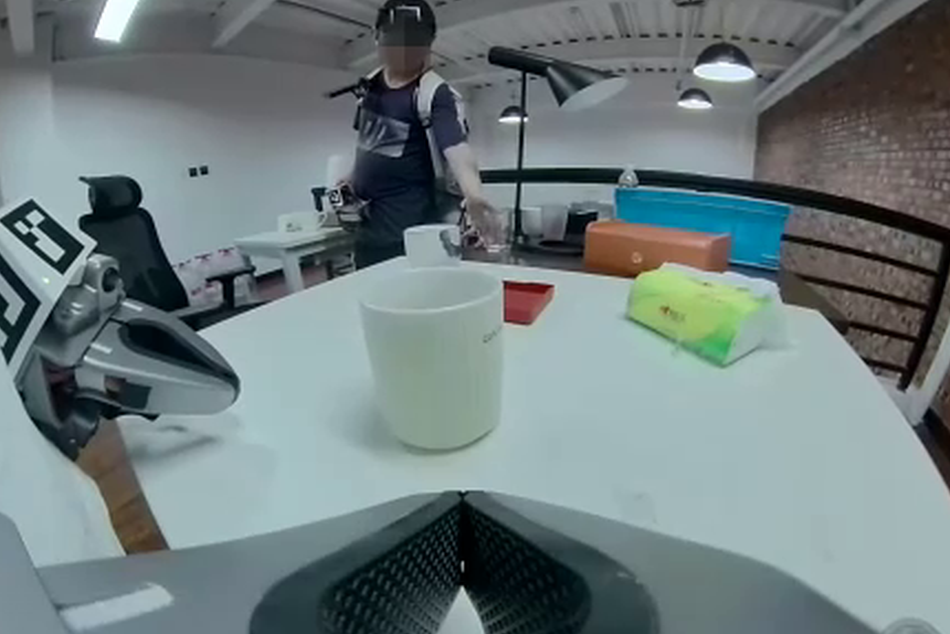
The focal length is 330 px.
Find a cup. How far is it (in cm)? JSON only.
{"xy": [431, 354], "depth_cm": 17.4}
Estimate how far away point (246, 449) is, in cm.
20.7
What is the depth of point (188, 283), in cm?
271.3
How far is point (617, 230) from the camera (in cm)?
58.1
